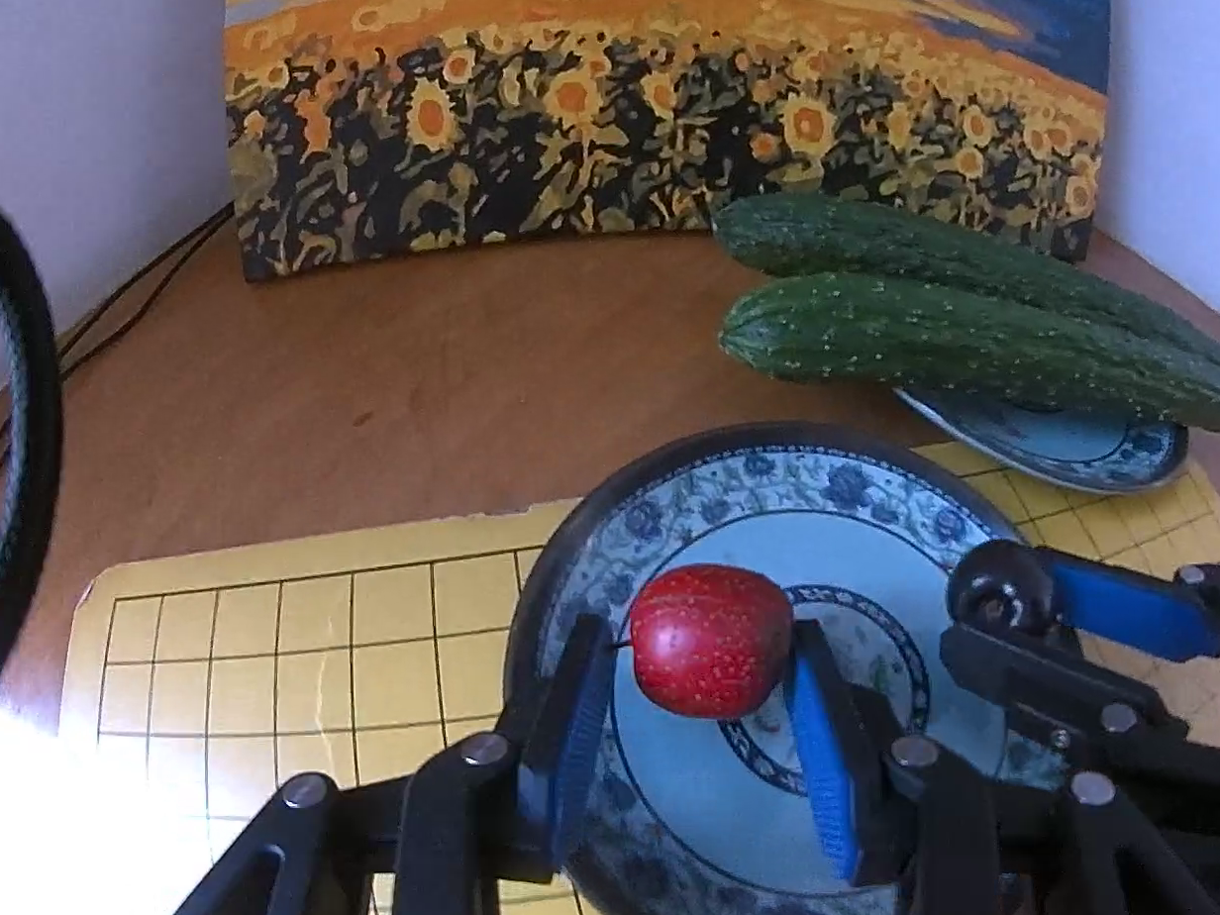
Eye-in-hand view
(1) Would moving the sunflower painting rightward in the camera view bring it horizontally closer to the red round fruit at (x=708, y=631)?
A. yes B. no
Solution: A. yes
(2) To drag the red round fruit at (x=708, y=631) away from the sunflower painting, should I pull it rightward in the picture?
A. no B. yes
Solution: B. yes
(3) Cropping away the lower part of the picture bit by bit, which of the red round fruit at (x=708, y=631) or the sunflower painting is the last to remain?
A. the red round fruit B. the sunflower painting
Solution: B. the sunflower painting
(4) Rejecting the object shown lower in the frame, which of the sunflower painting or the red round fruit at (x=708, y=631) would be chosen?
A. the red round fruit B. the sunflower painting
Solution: B. the sunflower painting
